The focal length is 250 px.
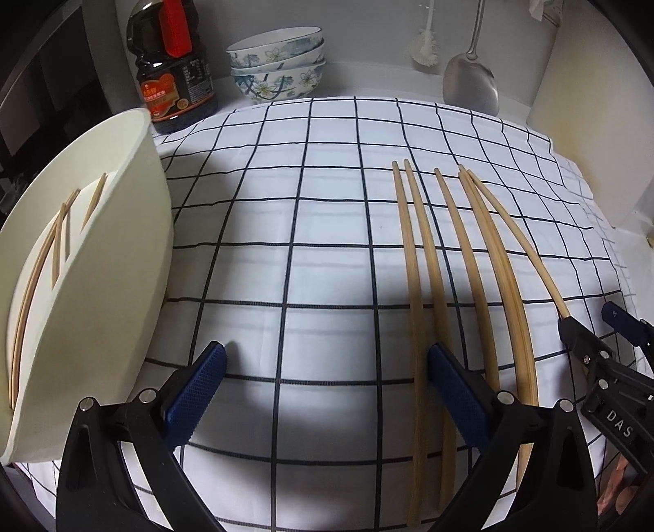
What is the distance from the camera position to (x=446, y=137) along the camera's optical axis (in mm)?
213

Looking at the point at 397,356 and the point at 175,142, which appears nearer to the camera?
the point at 397,356

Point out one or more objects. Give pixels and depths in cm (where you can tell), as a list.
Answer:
- dark sauce bottle [172, 70]
- checked cloth [319, 221]: 15.7 cm
- white brush [425, 45]
- white paper cup [102, 287]
- steel spatula [470, 82]: 21.1 cm

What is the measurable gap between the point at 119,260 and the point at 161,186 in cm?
6.1

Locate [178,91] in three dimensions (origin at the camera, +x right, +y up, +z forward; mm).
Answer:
(-182, 223, 205)

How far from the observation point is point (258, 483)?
0.080 metres

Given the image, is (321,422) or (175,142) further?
(175,142)

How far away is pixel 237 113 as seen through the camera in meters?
0.228

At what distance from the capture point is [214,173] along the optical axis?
0.187m

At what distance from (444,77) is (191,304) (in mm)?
377

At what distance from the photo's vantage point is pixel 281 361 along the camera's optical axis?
4.44 inches

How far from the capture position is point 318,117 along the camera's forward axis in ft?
0.711

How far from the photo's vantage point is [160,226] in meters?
0.110

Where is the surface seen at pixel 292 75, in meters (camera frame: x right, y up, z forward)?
(-0.038, 0.214, 0.207)

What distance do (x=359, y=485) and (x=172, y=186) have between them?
0.824 feet

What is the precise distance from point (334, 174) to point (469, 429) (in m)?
0.181

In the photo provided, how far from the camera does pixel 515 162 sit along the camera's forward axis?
8.17 inches

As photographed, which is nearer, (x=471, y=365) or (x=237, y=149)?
(x=471, y=365)
